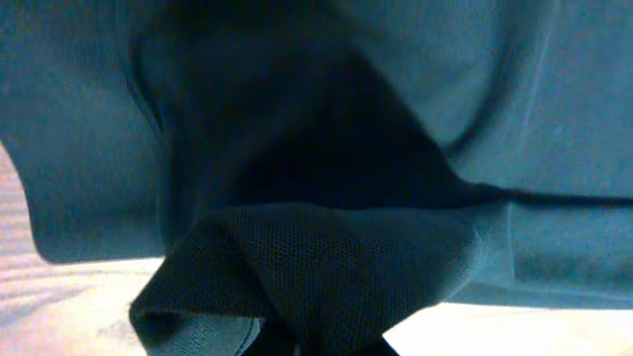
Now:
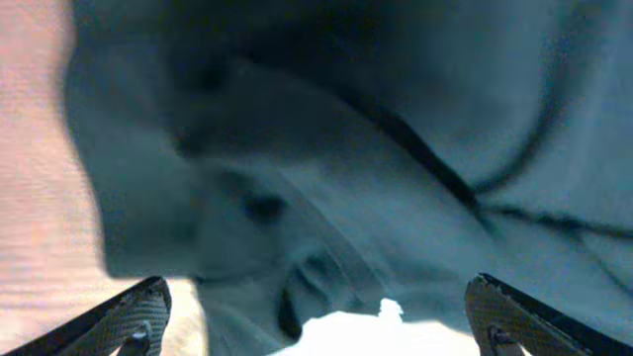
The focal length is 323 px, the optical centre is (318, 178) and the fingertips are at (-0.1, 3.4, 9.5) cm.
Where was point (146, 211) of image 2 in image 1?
[81, 186]
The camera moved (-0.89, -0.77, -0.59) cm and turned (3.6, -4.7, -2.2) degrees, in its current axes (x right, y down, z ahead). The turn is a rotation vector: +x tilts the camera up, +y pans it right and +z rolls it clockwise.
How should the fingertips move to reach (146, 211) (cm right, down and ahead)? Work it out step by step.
Same point in image 1: (81, 186)
Lens distortion: small, but the point shifts too little to triangulate reliably
Depth ~ 16.8 cm
Right of the camera = (x - centre x) * depth / focal length = (146 - 318) * 16.8 / 323 = -8.9 cm
Down from the camera = (y - centre y) * depth / focal length = (211 - 178) * 16.8 / 323 = 1.7 cm
From the fingertips = (right, down, depth) - fingertips = (-8.9, 1.7, 16.8) - (-0.1, 3.4, 9.5) = (-8.8, -1.7, 7.3) cm
Between the fingers? no
